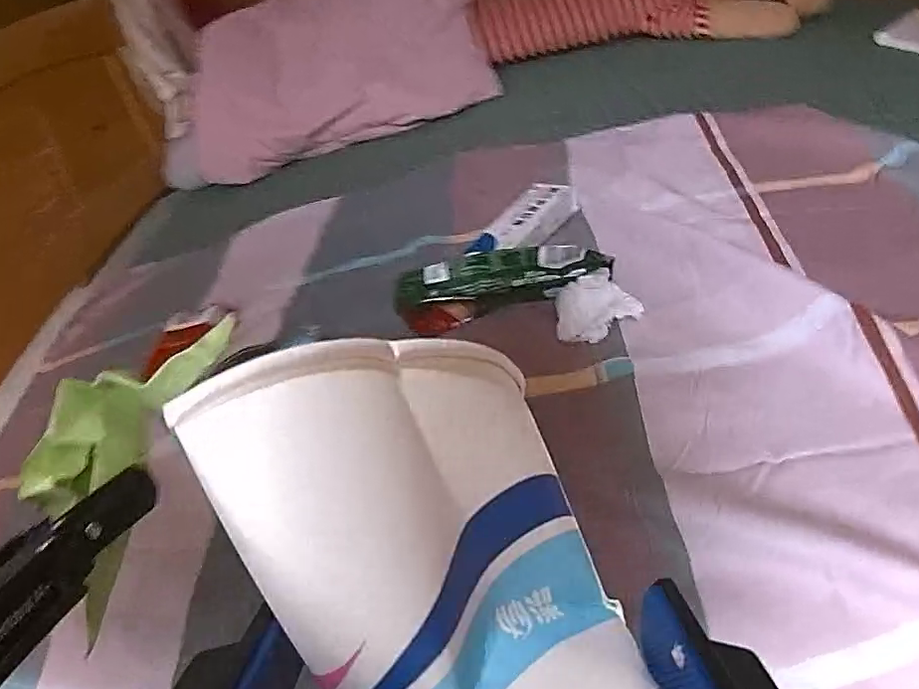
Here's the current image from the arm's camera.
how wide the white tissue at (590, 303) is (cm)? Around 4.7 cm.
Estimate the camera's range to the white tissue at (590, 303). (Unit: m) Around 0.352 m.
